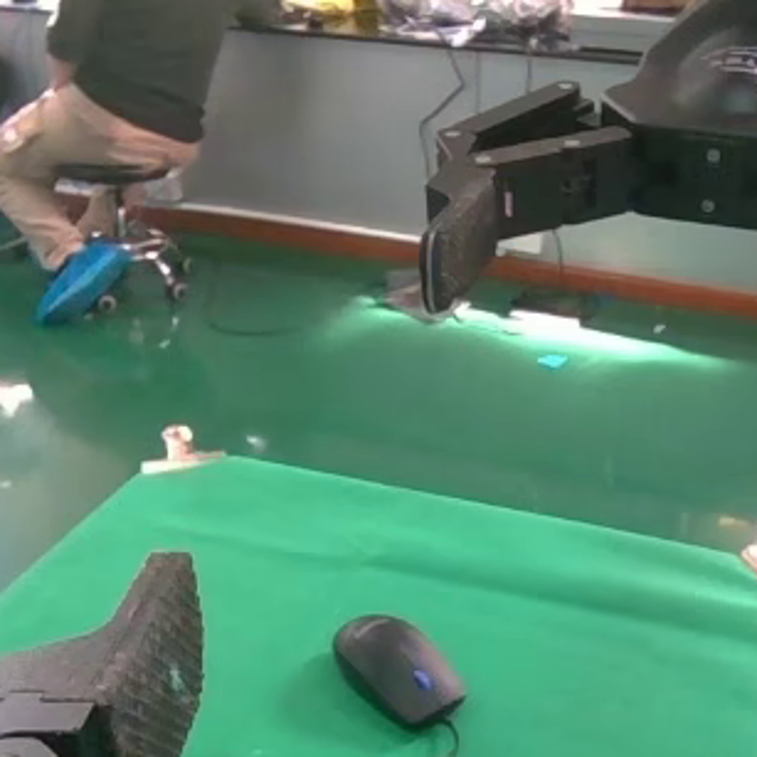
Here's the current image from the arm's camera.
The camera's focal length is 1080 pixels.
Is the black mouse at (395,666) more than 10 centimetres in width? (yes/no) No
